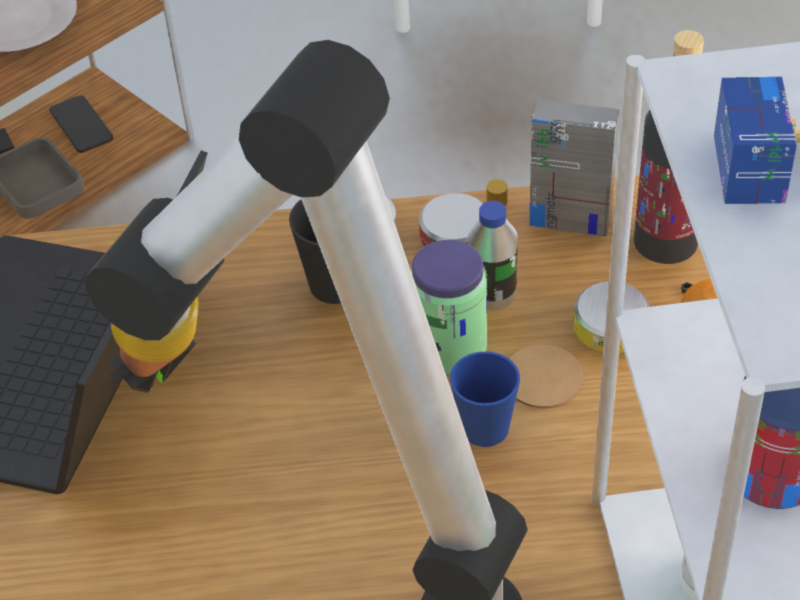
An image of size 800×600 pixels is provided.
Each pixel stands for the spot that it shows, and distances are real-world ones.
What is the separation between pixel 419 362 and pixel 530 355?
1.734 feet

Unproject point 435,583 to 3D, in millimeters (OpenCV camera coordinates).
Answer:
(32, 254, 1411)

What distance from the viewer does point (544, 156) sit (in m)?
1.805

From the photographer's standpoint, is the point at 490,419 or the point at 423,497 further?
the point at 490,419

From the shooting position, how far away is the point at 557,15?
3143 mm

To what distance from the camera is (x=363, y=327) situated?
3.971 feet

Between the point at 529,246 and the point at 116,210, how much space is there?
3.809 feet

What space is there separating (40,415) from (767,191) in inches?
36.49

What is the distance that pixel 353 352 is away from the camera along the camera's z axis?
1771 mm

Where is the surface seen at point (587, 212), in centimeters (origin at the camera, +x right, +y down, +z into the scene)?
(22.1, -10.3, 185.4)

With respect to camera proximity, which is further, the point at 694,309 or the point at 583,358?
the point at 583,358

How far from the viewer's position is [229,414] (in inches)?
67.67

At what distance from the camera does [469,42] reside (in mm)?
3098

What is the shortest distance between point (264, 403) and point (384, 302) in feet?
1.853

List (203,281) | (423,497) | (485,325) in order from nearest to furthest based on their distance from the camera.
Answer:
(203,281) → (423,497) → (485,325)

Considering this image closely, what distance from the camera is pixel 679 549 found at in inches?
61.76

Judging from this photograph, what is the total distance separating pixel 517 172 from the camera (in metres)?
2.841

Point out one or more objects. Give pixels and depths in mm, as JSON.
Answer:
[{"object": "coaster", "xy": [547, 376], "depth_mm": 1730}, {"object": "bottle", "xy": [496, 253], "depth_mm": 1736}]
